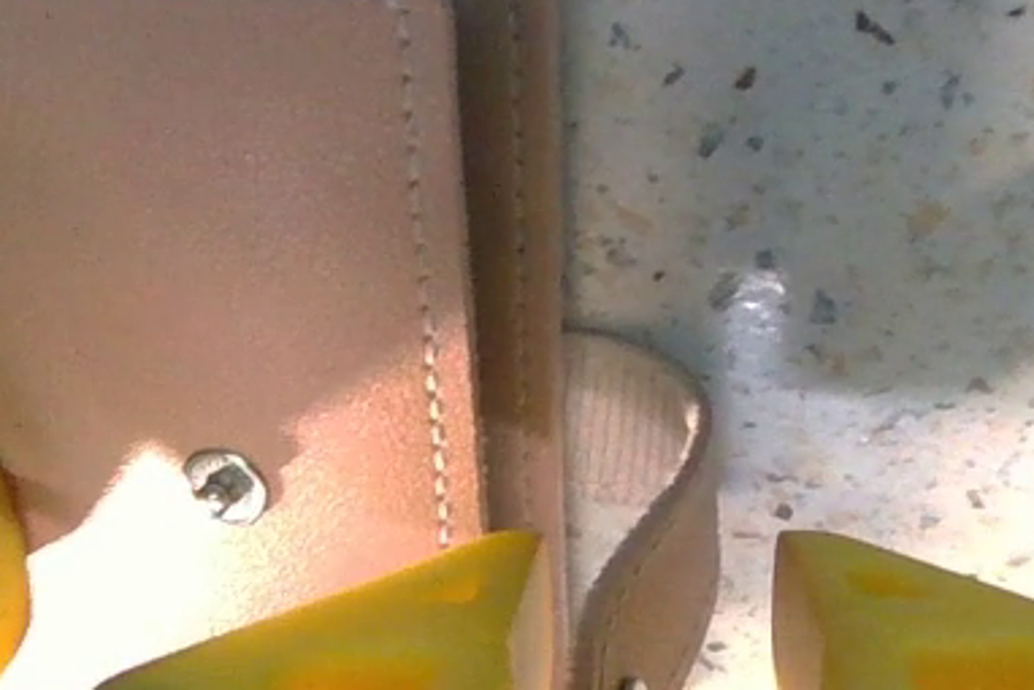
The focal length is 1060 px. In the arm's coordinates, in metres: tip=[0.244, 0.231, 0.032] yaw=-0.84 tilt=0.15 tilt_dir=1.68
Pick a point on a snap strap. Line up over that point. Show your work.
Snap strap: at (648, 469)
Where the gripper would land: (672, 516)
Offset right in the image ≈ -0.003 m
Offset up in the image ≈ -0.001 m
Image right, in the arm's axes = (cos(yaw), sin(yaw)) = (cos(-0.84), sin(-0.84)) = (0.667, -0.745)
Image up, in the arm's axes = (-sin(yaw), cos(yaw)) = (0.745, 0.667)
Move = offset right × image right + offset up × image up = -0.003 × (0.667, -0.745) + (-0.001) × (0.745, 0.667) = (-0.003, 0.002) m
Goal = tip + move = (0.244, 0.231) + (-0.003, 0.002) = (0.241, 0.233) m
Length of the move = √((-0.003)² + 0.002²) = 0.004 m
Lined up already (within 0.02 m)? 0.004 < 0.02, so yes
